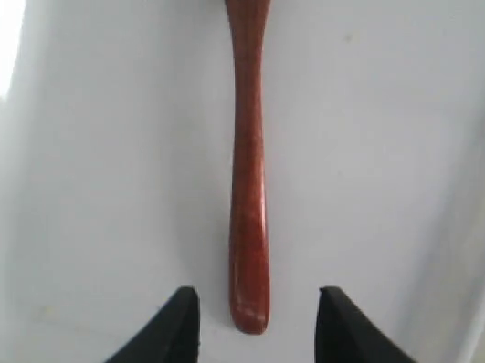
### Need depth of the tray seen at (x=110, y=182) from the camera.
16.6 cm

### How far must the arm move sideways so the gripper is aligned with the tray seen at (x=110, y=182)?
left: 5.5 cm

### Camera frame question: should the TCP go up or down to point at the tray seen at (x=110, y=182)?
up

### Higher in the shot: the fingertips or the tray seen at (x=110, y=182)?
the tray seen at (x=110, y=182)

